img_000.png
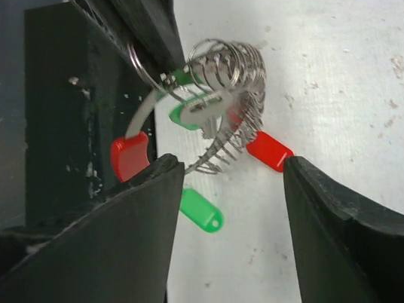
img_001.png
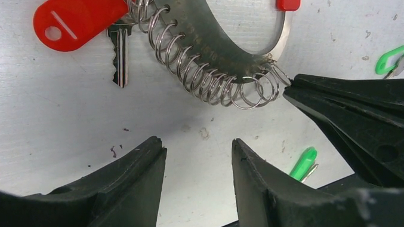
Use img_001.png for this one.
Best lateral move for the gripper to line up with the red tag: left.
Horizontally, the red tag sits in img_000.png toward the right.
